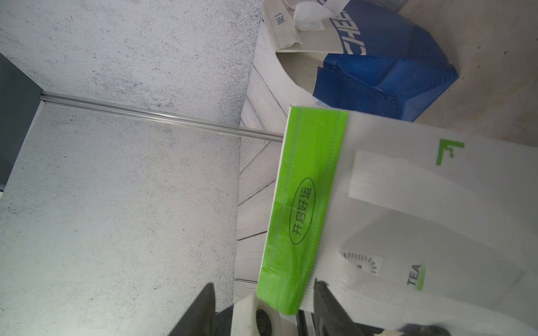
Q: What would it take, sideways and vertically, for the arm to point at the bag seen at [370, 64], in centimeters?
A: 13.7 cm to the right, 10.2 cm up
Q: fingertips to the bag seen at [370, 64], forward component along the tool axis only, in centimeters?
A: Roughly 22.5 cm
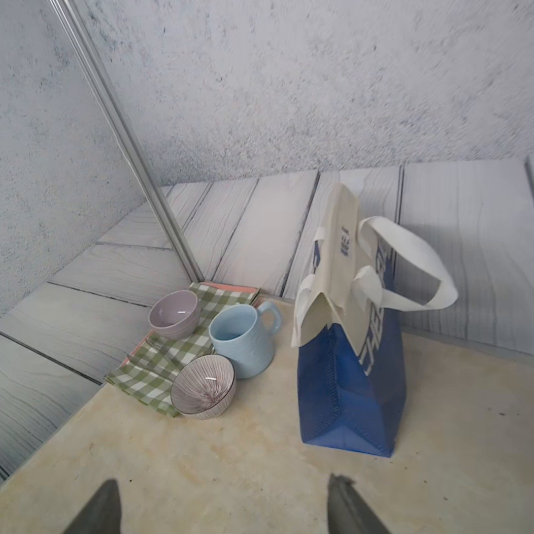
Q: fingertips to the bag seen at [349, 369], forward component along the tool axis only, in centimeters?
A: Roughly 24.2 cm
